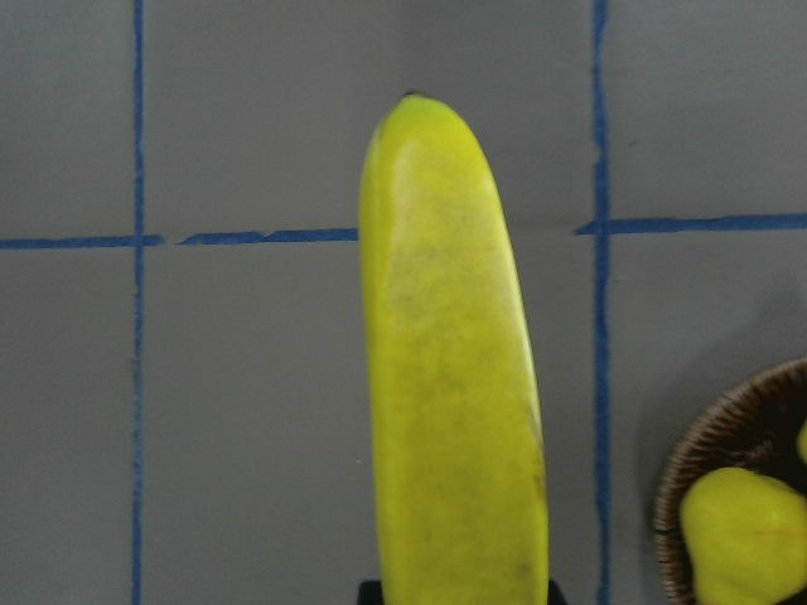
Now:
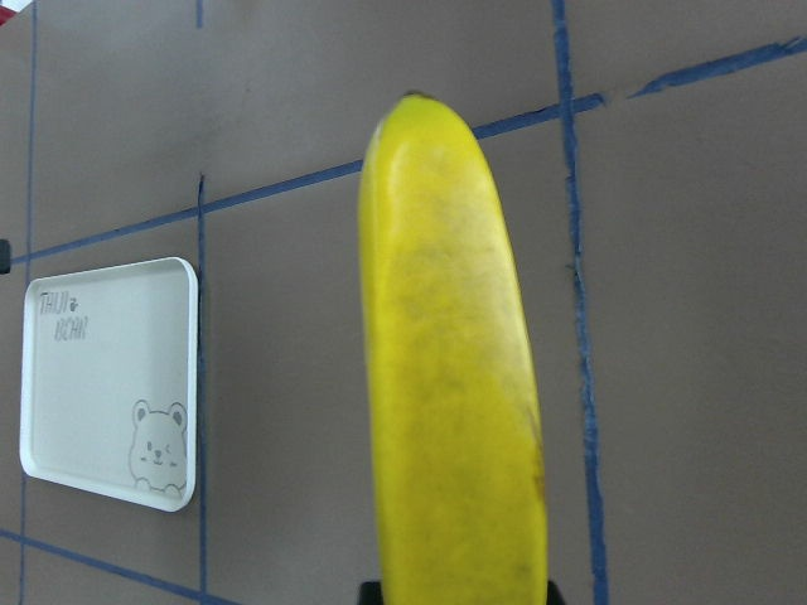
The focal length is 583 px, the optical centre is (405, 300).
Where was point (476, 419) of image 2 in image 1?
moved
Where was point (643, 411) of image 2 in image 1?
[167, 472]
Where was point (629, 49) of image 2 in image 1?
[178, 209]
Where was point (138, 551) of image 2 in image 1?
out of view
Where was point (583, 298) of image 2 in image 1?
[138, 387]
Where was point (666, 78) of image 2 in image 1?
[197, 238]
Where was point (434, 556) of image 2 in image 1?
moved
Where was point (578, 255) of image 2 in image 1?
[137, 355]
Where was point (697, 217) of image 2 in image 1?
[206, 342]
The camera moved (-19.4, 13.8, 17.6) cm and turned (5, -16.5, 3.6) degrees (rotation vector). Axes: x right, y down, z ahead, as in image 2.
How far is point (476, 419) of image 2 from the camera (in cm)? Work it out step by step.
Same point in image 1: it moved, so can't triangulate
Estimated depth ≈ 10.7 cm
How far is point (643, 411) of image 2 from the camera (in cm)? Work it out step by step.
Same point in image 1: (167, 472)
Lens distortion: small
Without the rotation = (167, 472) rotated by (-5, 16.5, -3.6) degrees = (355, 524)
Parallax in x = 355 - 643 = -288 px
Pixels from centre = 355 - 405 = -50 px
Depth = (focal length * move right - pixels from centre * move ahead) / parallax = (583 * (-19.4) - (-50) * 17.6) / (-288) = (-11310.2 - (-880)) / (-288) = -10430.2 / (-288) = 36.2 cm
